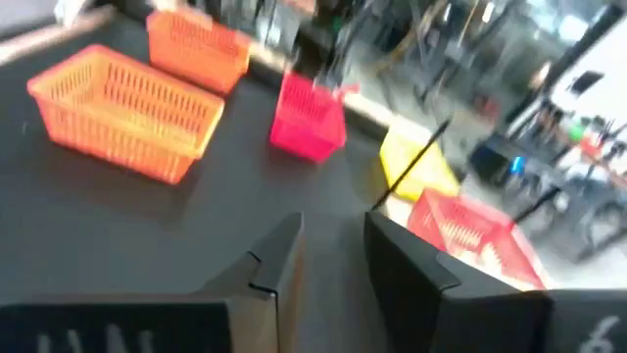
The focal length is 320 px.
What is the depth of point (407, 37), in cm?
380.6
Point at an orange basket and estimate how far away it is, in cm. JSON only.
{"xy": [108, 94], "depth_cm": 37.3}
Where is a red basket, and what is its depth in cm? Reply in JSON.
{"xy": [471, 230], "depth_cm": 42.7}
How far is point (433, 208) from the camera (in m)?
0.369
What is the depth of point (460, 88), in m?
3.980
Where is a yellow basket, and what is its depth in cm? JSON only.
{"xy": [406, 140], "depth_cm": 64.6}
